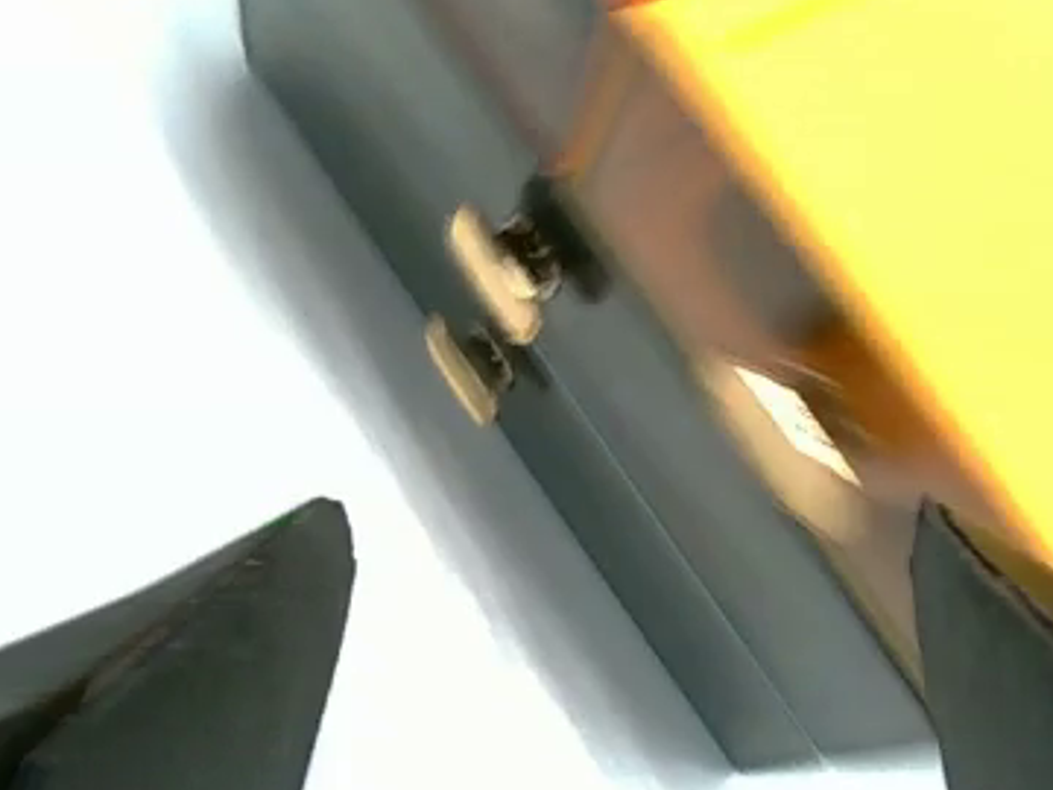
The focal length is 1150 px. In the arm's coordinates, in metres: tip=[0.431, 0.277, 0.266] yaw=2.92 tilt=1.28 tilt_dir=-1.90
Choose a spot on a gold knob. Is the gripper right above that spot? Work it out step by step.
Gold knob: pixel (475, 364)
Spot straight below the gripper: (404, 724)
Gap right in the picture ≈ 0.007 m
Gap up in the picture ≈ 0.110 m
Picture right, in the arm's axes = (cos(yaw), sin(yaw)) = (cos(2.92), sin(2.92)) = (-0.976, 0.220)
Picture up, in the arm's axes = (-sin(yaw), cos(yaw)) = (-0.220, -0.976)
Move = gap right × picture right + gap up × picture up = 0.007 × (-0.976, 0.220) + 0.110 × (-0.220, -0.976) = (-0.031, -0.106) m
New position = tip + move = (0.431, 0.277) + (-0.031, -0.106) = (0.400, 0.171) m
Distance to move = √((-0.031)² + (-0.106)²) = 0.110 m
Lined up (within 0.02 m)? 0.110 ≥ 0.02, so no
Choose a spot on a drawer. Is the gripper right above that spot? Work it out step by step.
Drawer: pixel (741, 607)
Spot straight below the gripper: (404, 724)
Gap right in the picture ≈ 0.077 m
Gap up in the picture ≈ 0.025 m
Picture right, in the arm's axes = (cos(yaw), sin(yaw)) = (cos(2.92), sin(2.92)) = (-0.976, 0.220)
Picture up, in the arm's axes = (-sin(yaw), cos(yaw)) = (-0.220, -0.976)
Move = gap right × picture right + gap up × picture up = 0.077 × (-0.976, 0.220) + 0.025 × (-0.220, -0.976) = (-0.081, -0.007) m
New position = tip + move = (0.431, 0.277) + (-0.081, -0.007) = (0.350, 0.270) m
Distance to move = √((-0.081)² + (-0.007)²) = 0.081 m
Lined up (within 0.02 m)? 0.081 ≥ 0.02, so no
